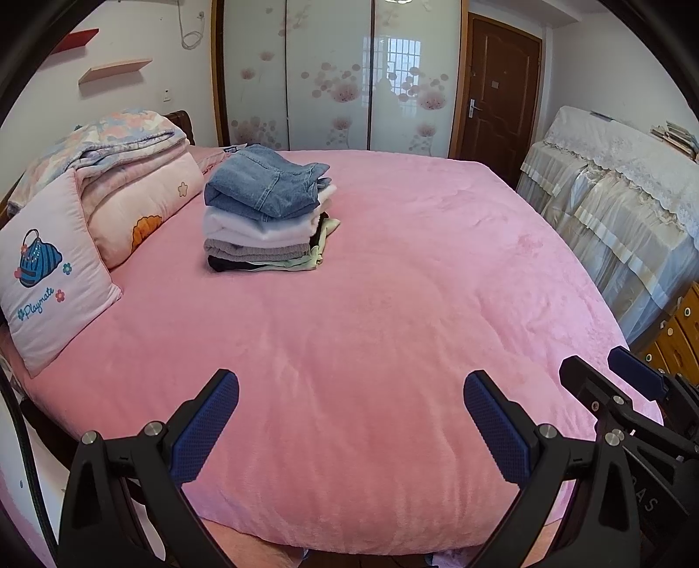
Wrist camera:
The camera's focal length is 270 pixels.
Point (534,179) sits 141.9cm from the camera.
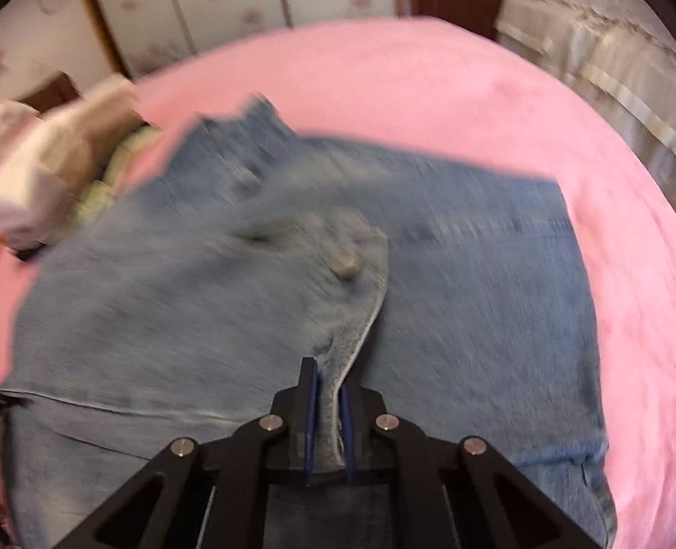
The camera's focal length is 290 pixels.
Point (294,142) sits 25.0cm from the camera.
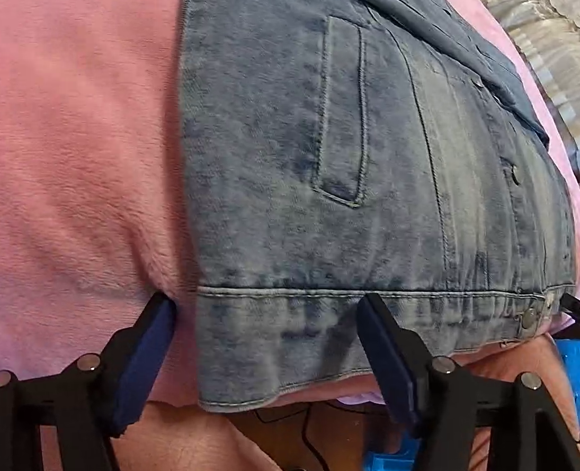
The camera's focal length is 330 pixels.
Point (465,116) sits 20.7cm from the camera.
